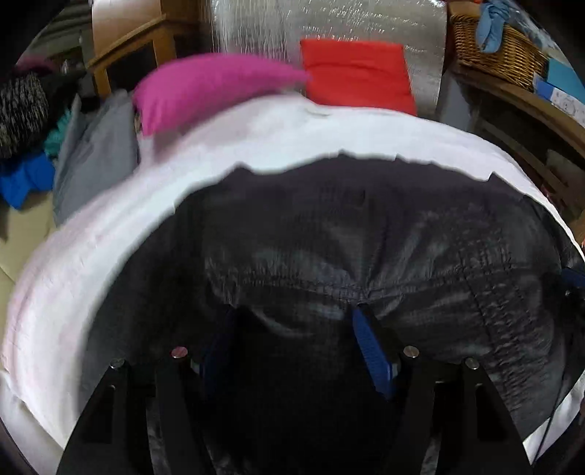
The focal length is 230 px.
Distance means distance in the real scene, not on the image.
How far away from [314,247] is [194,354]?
0.10 metres

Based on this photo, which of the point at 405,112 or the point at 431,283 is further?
the point at 405,112

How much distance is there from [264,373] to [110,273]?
0.24 metres

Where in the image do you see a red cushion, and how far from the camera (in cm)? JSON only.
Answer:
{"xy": [358, 73], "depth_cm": 53.6}

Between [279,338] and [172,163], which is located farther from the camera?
[172,163]

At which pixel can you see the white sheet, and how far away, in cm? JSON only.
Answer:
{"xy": [109, 234], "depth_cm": 25.9}

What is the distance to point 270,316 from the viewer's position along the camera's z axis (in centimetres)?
12.7

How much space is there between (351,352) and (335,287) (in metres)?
0.04

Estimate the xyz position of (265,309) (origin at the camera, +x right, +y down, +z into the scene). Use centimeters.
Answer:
(-1.6, 3.6, 13.1)

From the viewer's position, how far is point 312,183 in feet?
0.69

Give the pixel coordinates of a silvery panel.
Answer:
(329, 22)

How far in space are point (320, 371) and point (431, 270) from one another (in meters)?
0.11

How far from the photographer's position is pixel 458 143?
1.359 ft

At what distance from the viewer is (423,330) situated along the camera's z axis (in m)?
0.11

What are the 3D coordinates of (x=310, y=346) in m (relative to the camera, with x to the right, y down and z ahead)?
(0.010, 0.053, 0.114)

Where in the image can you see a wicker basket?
[515,59]

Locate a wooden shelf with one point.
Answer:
[518,94]

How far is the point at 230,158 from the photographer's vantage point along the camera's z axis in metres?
0.37

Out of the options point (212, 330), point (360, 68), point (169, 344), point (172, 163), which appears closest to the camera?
point (212, 330)

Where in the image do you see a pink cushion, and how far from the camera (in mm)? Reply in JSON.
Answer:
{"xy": [216, 85], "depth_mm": 323}

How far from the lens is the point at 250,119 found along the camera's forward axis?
0.41 meters

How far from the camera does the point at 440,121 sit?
2.417 ft

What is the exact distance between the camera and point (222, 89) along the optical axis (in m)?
0.34
